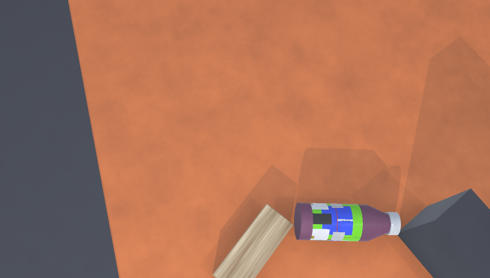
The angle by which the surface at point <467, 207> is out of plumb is 90 deg.
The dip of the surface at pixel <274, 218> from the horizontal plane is 0 deg.
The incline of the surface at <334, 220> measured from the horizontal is 4 deg.
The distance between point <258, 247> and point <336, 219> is 10 cm.
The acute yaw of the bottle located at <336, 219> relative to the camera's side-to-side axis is 1 deg.
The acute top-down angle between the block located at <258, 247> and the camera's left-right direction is 53 deg.
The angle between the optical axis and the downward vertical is 19 deg.
